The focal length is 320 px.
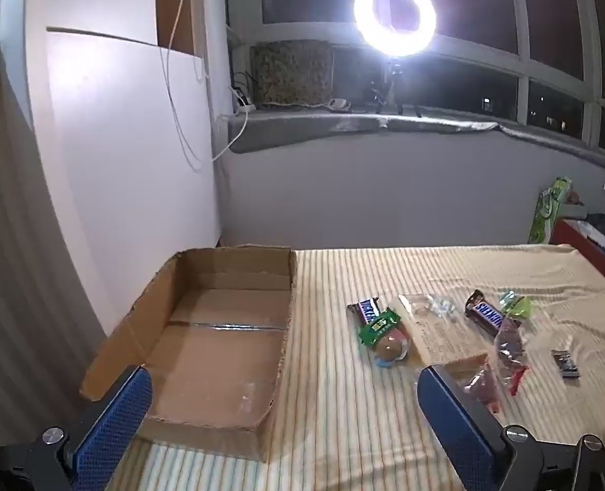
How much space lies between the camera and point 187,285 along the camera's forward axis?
1.382 ft

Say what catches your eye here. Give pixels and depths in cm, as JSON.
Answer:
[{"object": "white cabinet", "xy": [127, 150], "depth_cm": 38.6}, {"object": "green-wrapped sweet", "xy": [386, 337], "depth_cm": 30.5}, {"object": "empty cardboard box", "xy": [209, 345], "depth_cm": 32.8}]

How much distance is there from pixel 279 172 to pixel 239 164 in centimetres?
11.4

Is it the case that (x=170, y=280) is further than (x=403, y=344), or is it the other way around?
(x=170, y=280)

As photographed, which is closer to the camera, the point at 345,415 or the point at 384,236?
the point at 345,415

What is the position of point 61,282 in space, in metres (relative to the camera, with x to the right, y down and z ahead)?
(-0.256, 0.033, 0.265)

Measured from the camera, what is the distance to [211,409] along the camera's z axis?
250mm

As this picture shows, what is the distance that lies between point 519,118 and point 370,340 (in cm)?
189.0

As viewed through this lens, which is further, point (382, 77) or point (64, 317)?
point (382, 77)

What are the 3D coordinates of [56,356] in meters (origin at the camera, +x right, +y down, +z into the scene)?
(-0.343, 0.147, 0.323)

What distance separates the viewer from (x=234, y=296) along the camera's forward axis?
407 mm

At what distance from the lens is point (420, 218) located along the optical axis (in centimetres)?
94.4

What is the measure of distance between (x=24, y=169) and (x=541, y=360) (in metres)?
0.583

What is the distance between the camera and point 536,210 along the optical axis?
36.42 inches

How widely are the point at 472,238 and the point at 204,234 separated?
85.2 cm

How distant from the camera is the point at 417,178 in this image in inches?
34.84

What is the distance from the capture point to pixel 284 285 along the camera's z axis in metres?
0.412

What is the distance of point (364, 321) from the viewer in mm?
342
